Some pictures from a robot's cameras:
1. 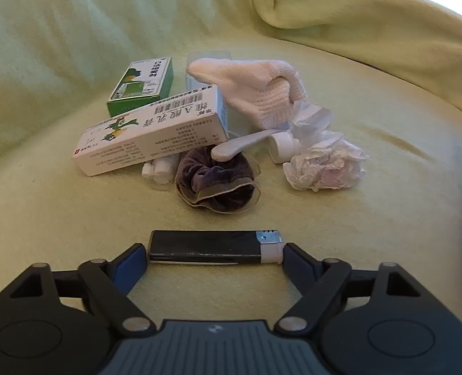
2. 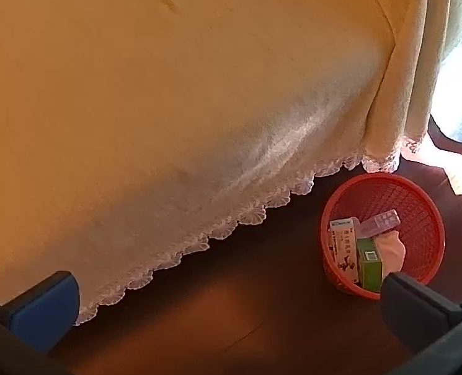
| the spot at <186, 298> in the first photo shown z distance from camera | 0.143 metres |
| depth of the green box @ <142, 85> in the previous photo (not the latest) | 0.256 metres |
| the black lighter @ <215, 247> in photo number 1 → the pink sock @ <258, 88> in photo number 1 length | 0.126 metres |
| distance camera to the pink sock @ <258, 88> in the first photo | 0.200 metres |
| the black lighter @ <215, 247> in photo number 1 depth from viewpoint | 0.148 metres |
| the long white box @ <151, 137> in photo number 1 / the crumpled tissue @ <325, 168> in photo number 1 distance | 0.121 metres |
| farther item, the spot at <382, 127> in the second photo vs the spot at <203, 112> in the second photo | The spot at <382, 127> in the second photo |
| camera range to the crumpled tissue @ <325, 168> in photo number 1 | 0.180 metres |
